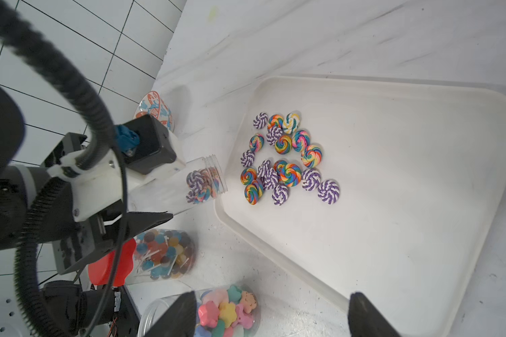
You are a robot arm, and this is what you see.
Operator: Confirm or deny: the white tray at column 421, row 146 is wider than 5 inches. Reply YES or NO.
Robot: YES
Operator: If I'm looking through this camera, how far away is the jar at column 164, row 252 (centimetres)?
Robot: 33.8
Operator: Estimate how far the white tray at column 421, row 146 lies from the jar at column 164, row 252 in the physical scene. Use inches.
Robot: 13.9
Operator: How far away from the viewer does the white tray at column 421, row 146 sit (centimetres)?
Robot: 22.1
